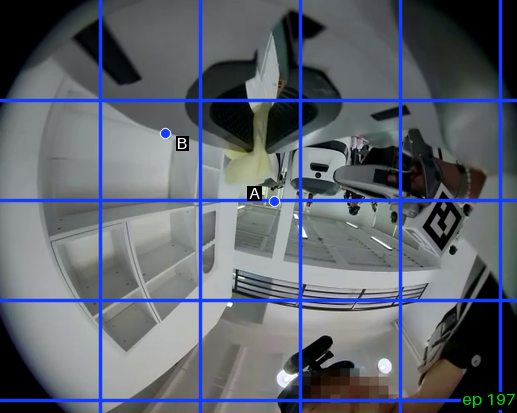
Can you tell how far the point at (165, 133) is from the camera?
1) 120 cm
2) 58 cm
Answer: 2) 58 cm
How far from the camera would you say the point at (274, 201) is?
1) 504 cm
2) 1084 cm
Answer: 1) 504 cm
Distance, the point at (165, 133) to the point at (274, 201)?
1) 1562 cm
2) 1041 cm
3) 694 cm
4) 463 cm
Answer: 4) 463 cm
